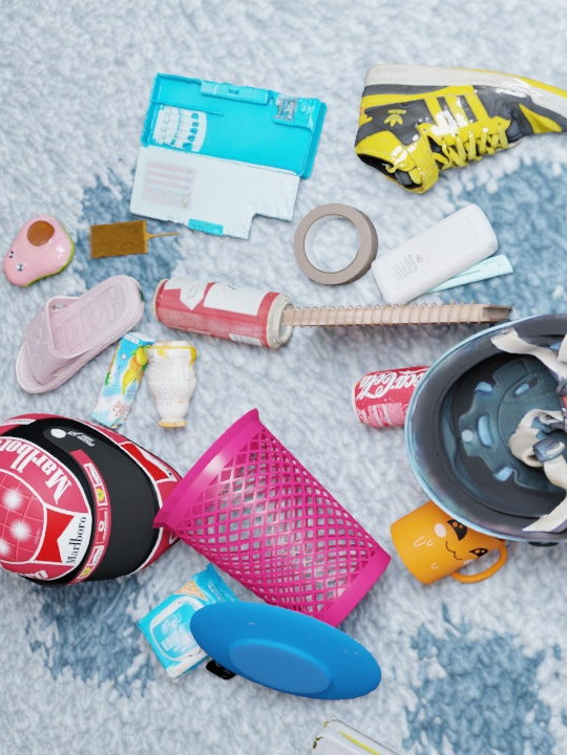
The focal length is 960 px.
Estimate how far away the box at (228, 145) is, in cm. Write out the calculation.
Edge pixels: (141, 134), (312, 166)
Real span across the view ≈ 21.3 cm
Span in pixels = √((312 − 141)² + (166 − 134)²) = 174 px
Distance = focal length × real span ÷ span in pixels = 960 × 21.3 ÷ 174 = 117.5 cm
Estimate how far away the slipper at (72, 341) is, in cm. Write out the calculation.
Edge pixels: (16, 376), (136, 280)
Real span across the view ≈ 20.1 cm
Span in pixels = √((136 − 16)² + (376 − 280)²) = 154 px
Distance = focal length × real span ÷ span in pixels = 960 × 20.1 ÷ 154 = 125.3 cm
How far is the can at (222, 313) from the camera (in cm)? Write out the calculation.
Edge pixels: (153, 302), (292, 328)
Real span across the view ≈ 17.2 cm
Span in pixels = √((292 − 153)² + (328 − 302)²) = 141 px
Distance = focal length × real span ÷ span in pixels = 960 × 17.2 ÷ 141 = 117.1 cm
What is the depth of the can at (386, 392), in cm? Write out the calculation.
Edge pixels: (359, 420), (428, 367)
Real span across the view ≈ 9.7 cm
Span in pixels = √((428 − 359)² + (420 − 367)²) = 87 px
Distance = focal length × real span ÷ span in pixels = 960 × 9.7 ÷ 87 = 107.0 cm
